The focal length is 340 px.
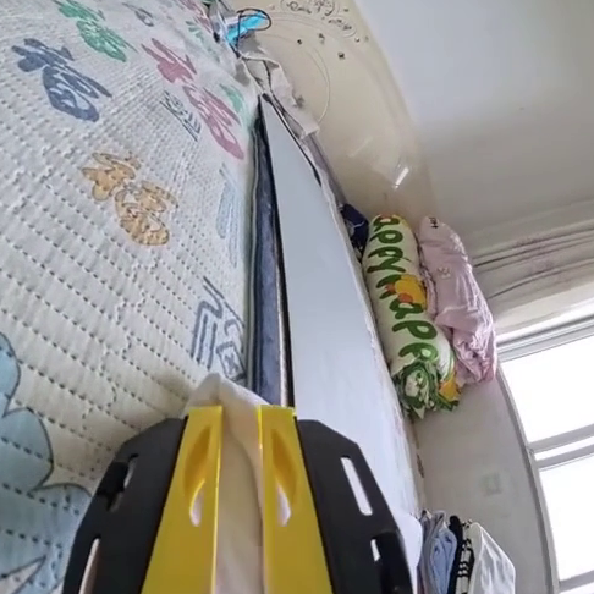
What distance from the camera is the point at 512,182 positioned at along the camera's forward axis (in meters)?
3.38

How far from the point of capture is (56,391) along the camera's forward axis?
16.2 centimetres

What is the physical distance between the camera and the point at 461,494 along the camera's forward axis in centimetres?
223.9

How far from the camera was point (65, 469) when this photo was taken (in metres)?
0.14

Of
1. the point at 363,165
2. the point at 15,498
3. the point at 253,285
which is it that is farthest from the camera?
the point at 363,165

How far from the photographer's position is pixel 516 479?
2112 mm

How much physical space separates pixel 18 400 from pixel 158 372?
11.9cm

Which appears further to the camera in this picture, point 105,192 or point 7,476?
point 105,192

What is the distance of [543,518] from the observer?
1.83 metres

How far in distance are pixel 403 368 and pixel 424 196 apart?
2.02 meters

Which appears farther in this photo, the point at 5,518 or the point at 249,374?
the point at 249,374

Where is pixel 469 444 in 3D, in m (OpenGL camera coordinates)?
(1.444, -1.077, -2.457)

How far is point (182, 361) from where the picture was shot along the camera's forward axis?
0.28 m

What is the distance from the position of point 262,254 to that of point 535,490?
2.74 metres

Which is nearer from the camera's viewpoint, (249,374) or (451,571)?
(249,374)

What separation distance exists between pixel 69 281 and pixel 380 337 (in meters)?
2.31

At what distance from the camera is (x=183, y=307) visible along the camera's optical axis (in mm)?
315

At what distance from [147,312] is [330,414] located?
36.7 cm

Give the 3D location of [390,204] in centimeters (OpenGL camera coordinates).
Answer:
(93.4, 94.7, -347.0)

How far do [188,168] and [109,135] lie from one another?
0.484 feet

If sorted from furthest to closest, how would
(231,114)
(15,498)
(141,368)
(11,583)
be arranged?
(231,114), (141,368), (15,498), (11,583)

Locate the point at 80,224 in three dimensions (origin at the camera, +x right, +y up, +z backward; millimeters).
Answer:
(-160, 66, -234)

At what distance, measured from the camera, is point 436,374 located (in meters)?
2.34
